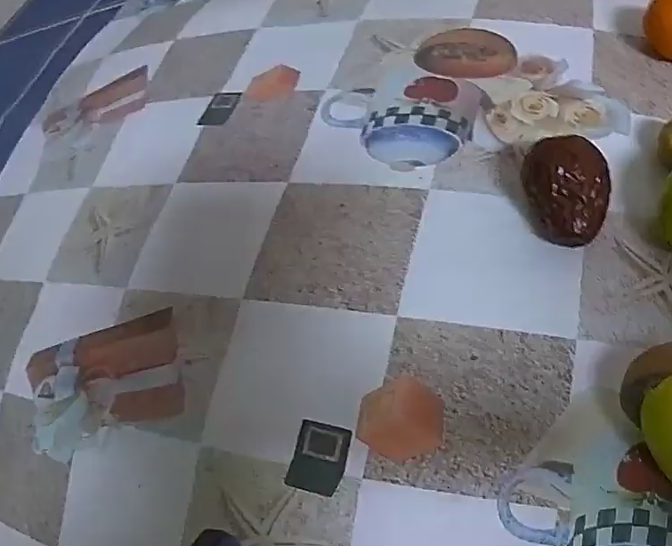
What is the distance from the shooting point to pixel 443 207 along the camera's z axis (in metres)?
0.227

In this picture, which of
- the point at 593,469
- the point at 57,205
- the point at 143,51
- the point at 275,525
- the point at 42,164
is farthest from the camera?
the point at 143,51

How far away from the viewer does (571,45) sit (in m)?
0.258

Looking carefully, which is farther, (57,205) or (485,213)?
(57,205)

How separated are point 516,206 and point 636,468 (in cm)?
11.6

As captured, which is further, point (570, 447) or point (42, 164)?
point (42, 164)

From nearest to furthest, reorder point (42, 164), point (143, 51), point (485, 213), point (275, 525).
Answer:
point (275, 525)
point (485, 213)
point (42, 164)
point (143, 51)

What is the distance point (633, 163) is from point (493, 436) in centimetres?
13.9

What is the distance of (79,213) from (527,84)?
9.89 inches

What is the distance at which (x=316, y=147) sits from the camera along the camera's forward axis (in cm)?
26.4

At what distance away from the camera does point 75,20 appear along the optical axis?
0.464 metres

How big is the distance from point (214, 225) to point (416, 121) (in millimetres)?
107

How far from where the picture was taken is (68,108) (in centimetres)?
36.1

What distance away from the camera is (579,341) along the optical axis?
182mm

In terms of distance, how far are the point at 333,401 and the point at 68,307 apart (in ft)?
0.516

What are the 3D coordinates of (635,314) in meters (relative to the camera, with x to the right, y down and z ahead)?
(0.110, 0.013, 0.180)

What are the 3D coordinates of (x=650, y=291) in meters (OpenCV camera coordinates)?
(0.118, 0.004, 0.184)

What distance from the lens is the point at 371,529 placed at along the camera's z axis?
16.9cm

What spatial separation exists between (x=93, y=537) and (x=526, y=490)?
17.7 cm

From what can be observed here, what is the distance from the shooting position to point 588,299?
0.619 ft

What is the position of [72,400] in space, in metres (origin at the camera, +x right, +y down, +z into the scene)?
(-0.127, 0.052, 0.232)

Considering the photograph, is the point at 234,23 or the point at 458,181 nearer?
the point at 458,181

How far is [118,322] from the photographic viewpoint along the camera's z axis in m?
0.245
